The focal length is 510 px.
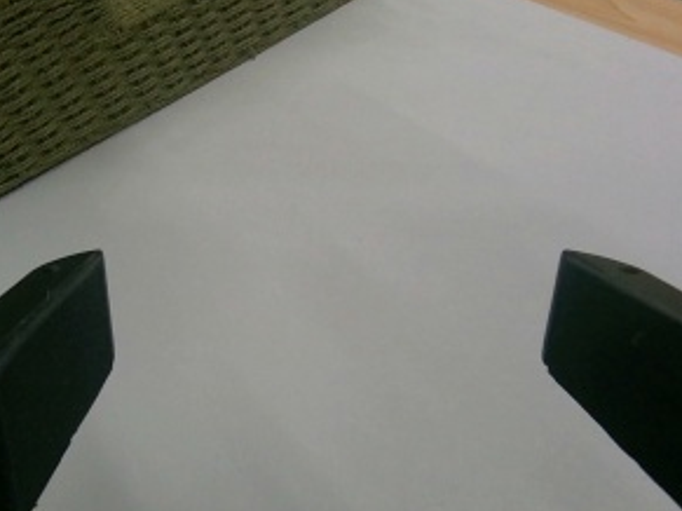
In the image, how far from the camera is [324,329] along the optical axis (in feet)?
0.91

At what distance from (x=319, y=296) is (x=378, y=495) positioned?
0.348 feet

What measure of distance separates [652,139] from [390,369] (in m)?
0.22

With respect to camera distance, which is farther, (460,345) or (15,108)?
(15,108)

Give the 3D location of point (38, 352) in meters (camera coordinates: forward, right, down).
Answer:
(0.064, -0.041, 0.013)

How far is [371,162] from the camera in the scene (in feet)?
1.13

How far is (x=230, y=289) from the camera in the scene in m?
0.29

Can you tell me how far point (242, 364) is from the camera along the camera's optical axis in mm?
267

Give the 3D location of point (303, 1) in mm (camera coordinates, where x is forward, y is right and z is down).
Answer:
(425, -32, -214)

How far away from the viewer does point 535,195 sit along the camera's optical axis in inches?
12.49

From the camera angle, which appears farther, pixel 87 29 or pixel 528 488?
pixel 87 29

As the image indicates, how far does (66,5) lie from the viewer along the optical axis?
0.31m

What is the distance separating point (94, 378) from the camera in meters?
0.08

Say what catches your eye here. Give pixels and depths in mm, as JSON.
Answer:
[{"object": "basket", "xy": [76, 69], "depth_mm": 336}]

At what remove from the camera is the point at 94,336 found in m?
0.08

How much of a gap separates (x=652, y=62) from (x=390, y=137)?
19.1 cm

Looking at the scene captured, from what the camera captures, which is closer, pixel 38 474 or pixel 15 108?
pixel 38 474

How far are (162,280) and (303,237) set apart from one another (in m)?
0.09
